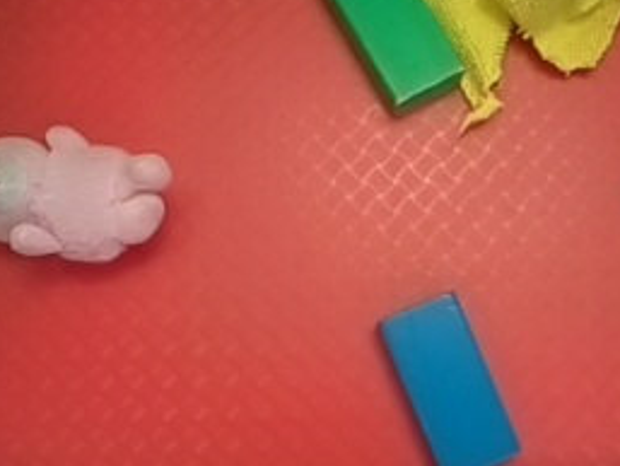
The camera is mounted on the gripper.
Is there a pink bunny in view? Yes or no?
yes
What is the depth value of the spot at pixel column 488, row 76 in centimetres?
29.1 cm
How far off is the spot at pixel column 104, row 339 from the spot at pixel column 553, row 172 in centimetres?
17.7 cm
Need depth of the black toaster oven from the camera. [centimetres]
I can't answer that: there isn't a black toaster oven in the photo.
